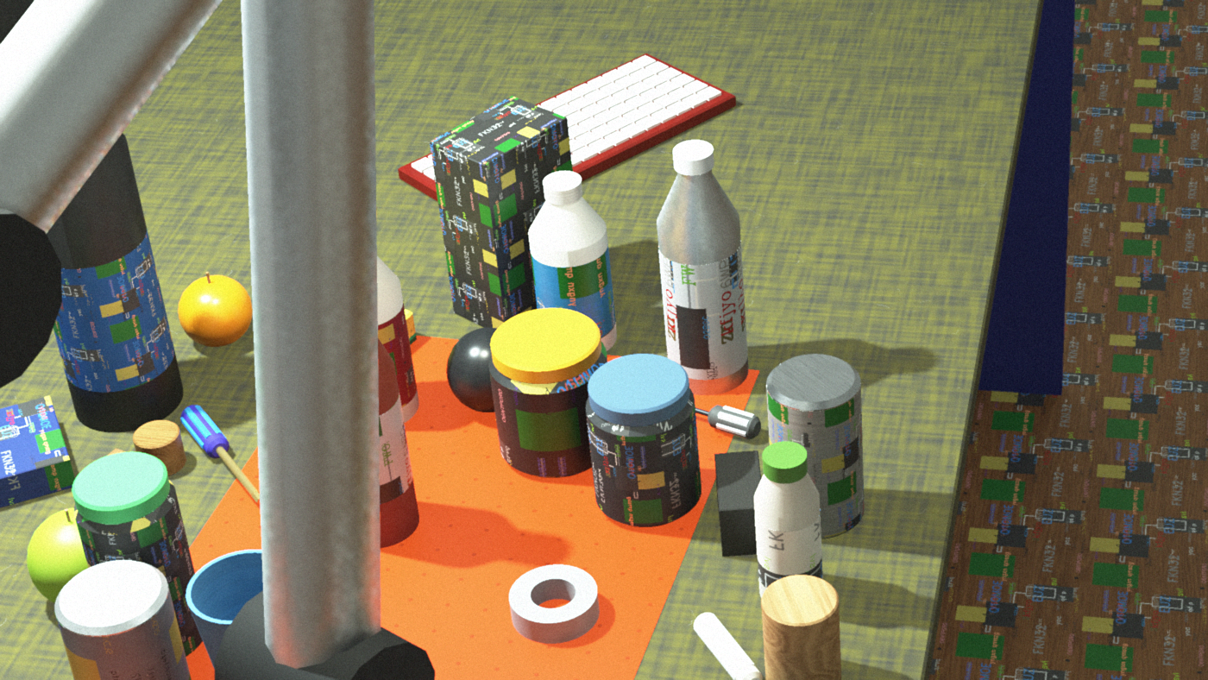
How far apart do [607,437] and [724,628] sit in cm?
16.8

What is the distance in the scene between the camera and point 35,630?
1673 mm

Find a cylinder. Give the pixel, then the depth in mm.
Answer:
[161, 443], 1795 mm

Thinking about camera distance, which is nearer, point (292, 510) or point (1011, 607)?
point (292, 510)

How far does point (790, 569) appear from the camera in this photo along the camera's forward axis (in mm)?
1600

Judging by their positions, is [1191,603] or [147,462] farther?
[1191,603]

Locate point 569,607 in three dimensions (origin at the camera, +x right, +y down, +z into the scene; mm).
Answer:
(-24, 184, 1615)

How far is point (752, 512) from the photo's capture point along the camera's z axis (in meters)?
1.653

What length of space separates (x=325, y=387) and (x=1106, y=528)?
71.17 inches

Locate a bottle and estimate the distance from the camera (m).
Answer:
(702, 275), 1.776 m

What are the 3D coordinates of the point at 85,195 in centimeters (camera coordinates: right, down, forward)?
(-38.6, -10.8, 174.5)

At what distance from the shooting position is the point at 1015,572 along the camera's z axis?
2.888m

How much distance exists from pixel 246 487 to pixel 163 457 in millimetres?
77

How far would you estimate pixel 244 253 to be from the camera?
6.809 feet

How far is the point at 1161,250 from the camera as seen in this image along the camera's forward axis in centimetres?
345.3

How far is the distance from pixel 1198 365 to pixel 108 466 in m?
1.994

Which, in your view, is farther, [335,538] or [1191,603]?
[1191,603]

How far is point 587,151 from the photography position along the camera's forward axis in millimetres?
2140

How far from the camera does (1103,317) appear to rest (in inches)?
130.84
